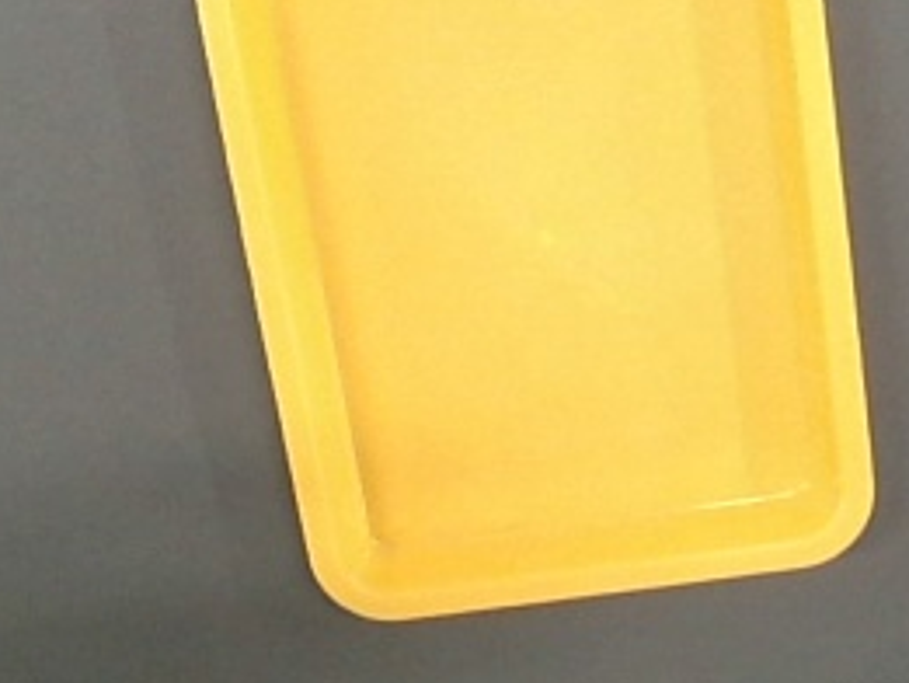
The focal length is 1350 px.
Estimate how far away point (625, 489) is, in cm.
65.6
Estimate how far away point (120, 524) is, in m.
0.67
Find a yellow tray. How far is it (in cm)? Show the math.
Position in the image: (527, 92)
Opposite edges: (253, 274), (842, 186)
Size in pixels = sqrt((842 - 253)**2 + (274 - 186)**2) = 596 px
Real size ~ 26.6 cm
Distance from the camera = focal length * real size / size in pixels = 1350 * 26.6 / 596 = 60.3 cm
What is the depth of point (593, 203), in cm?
62.5
